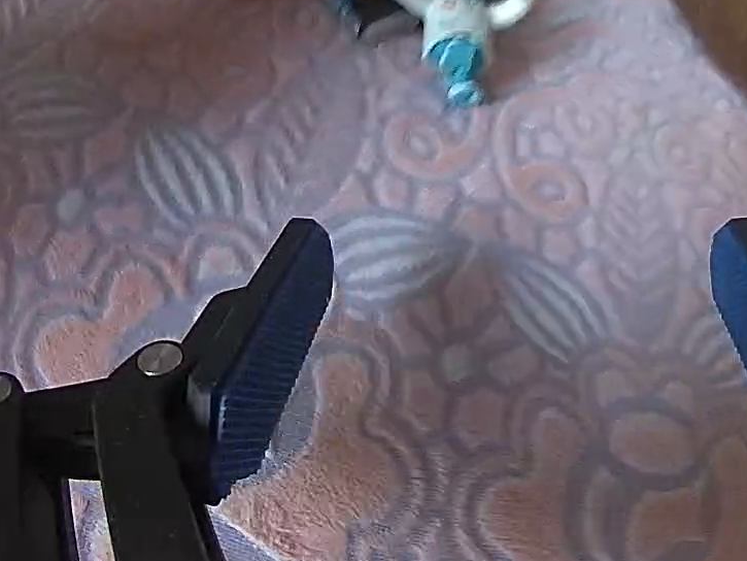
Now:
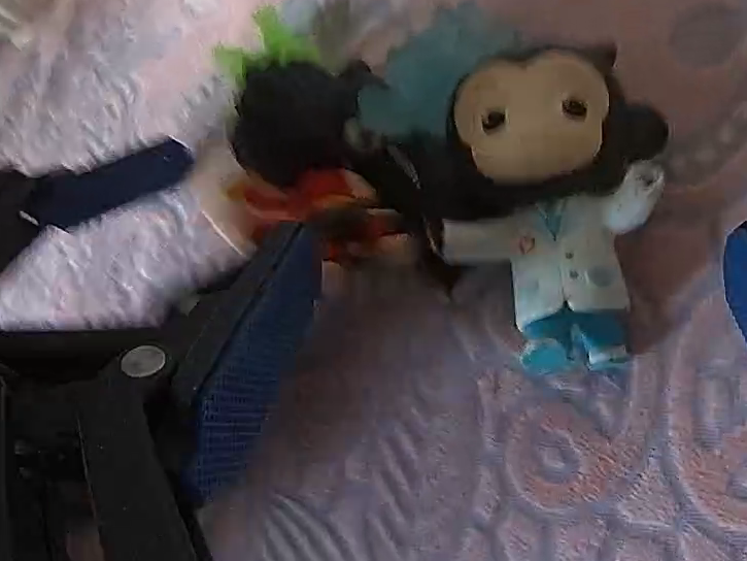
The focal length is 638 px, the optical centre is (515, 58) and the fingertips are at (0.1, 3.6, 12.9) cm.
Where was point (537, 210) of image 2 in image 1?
out of view
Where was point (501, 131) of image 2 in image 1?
out of view
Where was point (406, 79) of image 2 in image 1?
out of view
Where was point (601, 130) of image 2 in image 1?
out of view
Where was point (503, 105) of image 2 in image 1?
out of view
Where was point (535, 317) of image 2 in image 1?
[449, 37]
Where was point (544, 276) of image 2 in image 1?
[458, 21]
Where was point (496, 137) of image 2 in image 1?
out of view
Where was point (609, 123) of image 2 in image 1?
out of view
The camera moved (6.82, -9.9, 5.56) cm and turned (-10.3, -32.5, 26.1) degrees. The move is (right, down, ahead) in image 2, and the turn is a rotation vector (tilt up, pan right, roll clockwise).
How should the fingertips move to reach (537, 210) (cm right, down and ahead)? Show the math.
In image 1: out of view, so can't triangulate
Estimated depth ≈ 12.0 cm
Right of the camera = (x - centre x) × depth / focal length = (537 - 515) × 12.0 / 638 = 0.4 cm
Down from the camera = (y - centre y) × depth / focal length = (210 - 58) × 12.0 / 638 = 2.9 cm
Offset = (right, down, depth) - fingertips = (0.4, 2.9, 12.0) - (0.1, 3.6, 12.9) = (0.3, -0.7, -0.9) cm
Between the fingers? yes
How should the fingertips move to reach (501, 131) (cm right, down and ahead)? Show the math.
In image 1: out of view, so can't triangulate
Estimated depth ≈ 12.3 cm
Right of the camera = (x - centre x) × depth / focal length = (501 - 515) × 12.3 / 638 = -0.3 cm
Down from the camera = (y - centre y) × depth / focal length = (131 - 58) × 12.3 / 638 = 1.4 cm
Offset = (right, down, depth) - fingertips = (-0.3, 1.4, 12.3) - (0.1, 3.6, 12.9) = (-0.4, -2.2, -0.6) cm
Between the fingers? no
